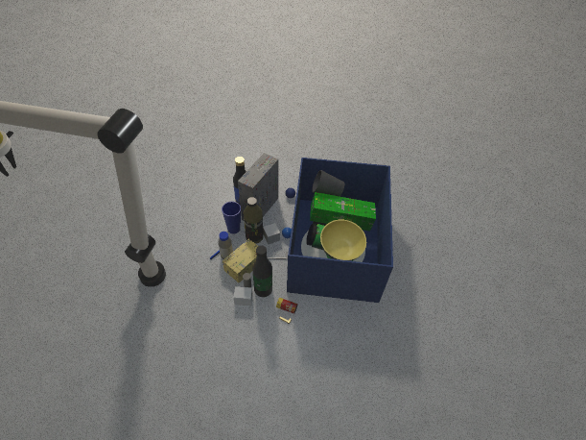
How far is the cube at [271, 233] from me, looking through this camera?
roughly 5.0ft

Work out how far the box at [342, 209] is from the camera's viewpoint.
roughly 4.7ft

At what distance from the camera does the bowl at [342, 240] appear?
roughly 4.6ft

